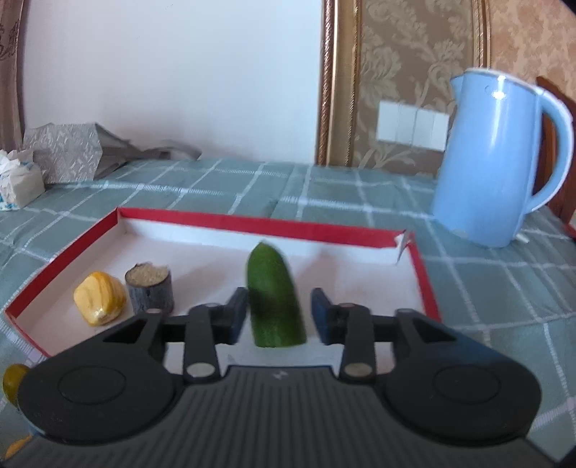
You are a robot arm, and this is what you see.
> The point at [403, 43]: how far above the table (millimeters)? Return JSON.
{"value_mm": 291}
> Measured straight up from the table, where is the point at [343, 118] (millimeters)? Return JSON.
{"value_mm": 94}
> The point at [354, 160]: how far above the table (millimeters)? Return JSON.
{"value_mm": 0}
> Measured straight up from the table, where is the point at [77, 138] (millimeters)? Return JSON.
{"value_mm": 96}
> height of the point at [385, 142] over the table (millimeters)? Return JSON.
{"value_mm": 49}
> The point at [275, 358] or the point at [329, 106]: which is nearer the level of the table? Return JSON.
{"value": "point at [275, 358]"}
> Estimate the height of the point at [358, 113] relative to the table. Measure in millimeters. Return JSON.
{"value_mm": 108}
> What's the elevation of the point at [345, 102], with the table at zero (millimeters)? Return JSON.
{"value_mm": 130}
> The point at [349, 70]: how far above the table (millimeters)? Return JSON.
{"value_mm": 203}
